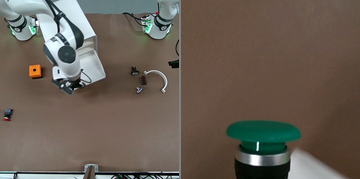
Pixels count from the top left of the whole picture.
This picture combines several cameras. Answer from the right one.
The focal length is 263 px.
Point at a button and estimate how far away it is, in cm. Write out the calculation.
Pixel: (263, 131)
Edges: (230, 137), (300, 137)
Size in pixels = 300 - 230 = 70 px
Real size ≈ 3.4 cm
Distance = focal length * real size / size in pixels = 263 * 3.4 / 70 = 12.8 cm
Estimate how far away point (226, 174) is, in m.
0.33
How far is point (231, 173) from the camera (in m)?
0.33
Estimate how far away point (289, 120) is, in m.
0.33
